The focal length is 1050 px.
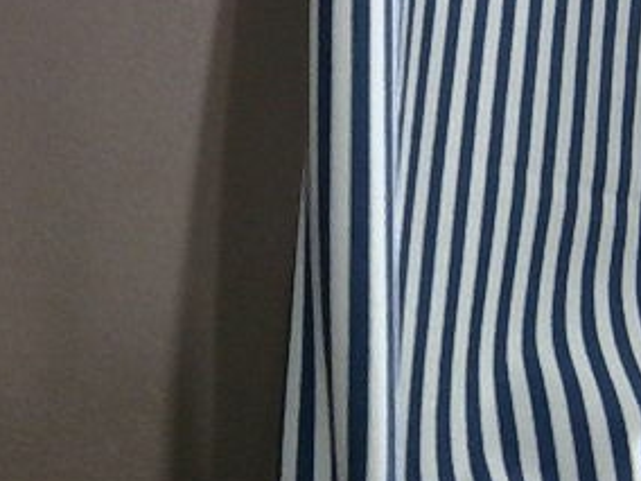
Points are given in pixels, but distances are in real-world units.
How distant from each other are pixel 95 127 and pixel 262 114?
0.101 feet

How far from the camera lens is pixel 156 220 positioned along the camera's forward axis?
17.9 cm

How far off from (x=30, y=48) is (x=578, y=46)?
0.365ft

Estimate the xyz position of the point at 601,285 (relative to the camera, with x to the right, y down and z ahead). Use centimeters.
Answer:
(5.6, 0.9, 21.1)

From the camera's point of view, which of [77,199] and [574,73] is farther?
[574,73]

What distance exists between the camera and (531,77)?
21.1cm

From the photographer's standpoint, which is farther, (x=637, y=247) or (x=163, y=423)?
(x=637, y=247)

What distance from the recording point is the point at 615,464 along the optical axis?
7.63 inches

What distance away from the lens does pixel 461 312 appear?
196 millimetres

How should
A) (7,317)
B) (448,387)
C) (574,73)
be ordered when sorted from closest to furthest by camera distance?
(7,317) → (448,387) → (574,73)

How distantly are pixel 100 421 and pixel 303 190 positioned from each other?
2.07 inches

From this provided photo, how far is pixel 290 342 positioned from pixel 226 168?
3.3 centimetres

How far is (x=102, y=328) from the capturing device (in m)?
0.17

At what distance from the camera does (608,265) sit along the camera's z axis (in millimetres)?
213

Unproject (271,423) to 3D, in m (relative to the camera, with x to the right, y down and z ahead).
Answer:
(-0.008, 0.032, 0.183)

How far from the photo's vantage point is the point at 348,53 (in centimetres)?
17.7

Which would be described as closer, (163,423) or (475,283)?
(163,423)

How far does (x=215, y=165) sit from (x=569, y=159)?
0.07 m

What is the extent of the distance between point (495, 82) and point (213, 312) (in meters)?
0.07

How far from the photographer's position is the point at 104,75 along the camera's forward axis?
0.18 m

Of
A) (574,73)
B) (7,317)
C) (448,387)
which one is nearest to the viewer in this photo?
(7,317)

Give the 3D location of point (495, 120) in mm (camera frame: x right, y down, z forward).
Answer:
(34, -24, 206)

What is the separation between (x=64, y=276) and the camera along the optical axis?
0.17 metres
